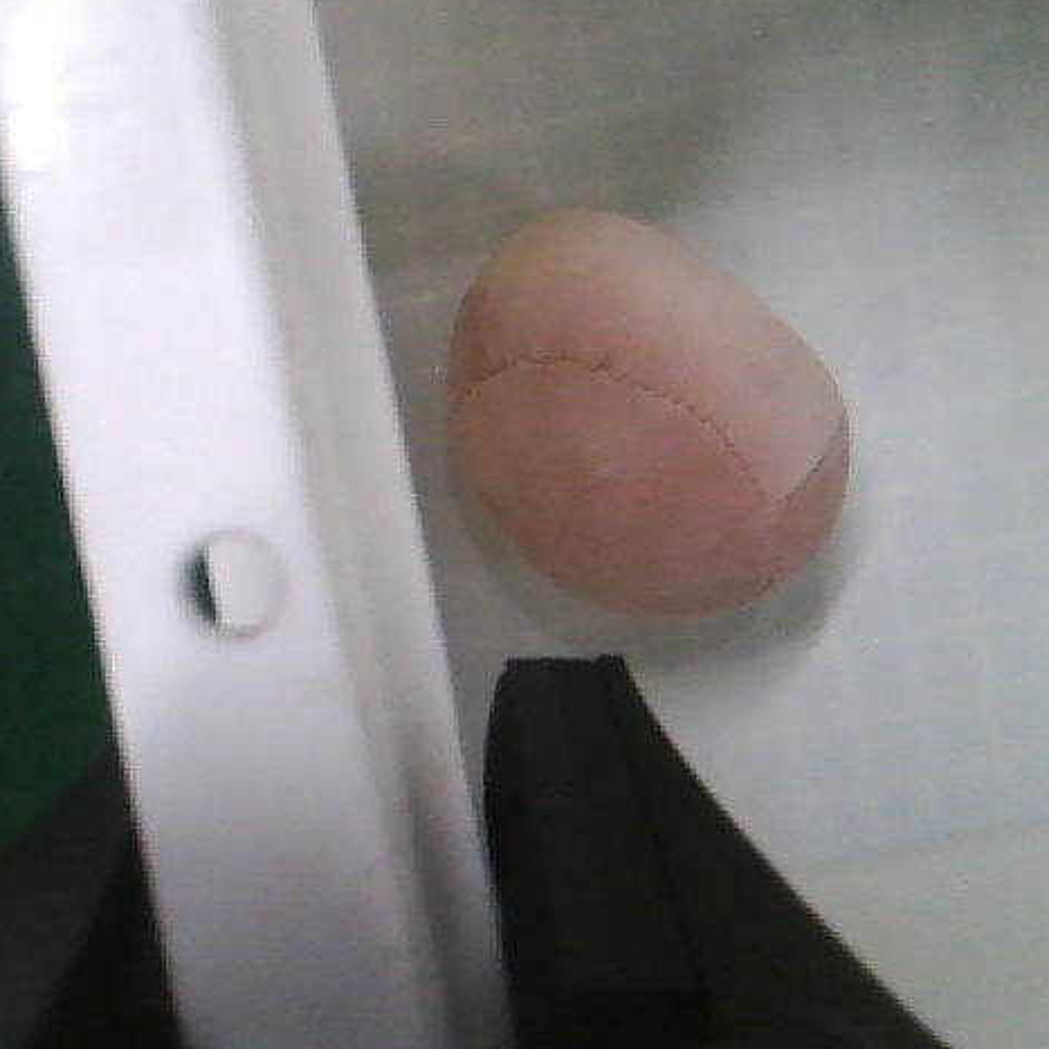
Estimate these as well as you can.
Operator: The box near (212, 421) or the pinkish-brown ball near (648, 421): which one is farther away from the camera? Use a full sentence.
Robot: Comparing the pinkish-brown ball near (648, 421) and the box near (212, 421), the more distant object is the pinkish-brown ball.
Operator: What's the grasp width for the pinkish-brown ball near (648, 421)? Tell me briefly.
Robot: For the pinkish-brown ball near (648, 421), the width is 8.6 cm.
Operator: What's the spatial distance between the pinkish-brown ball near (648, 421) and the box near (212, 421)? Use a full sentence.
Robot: The real-world distance between the pinkish-brown ball near (648, 421) and the box near (212, 421) is approximately 14.8 cm.
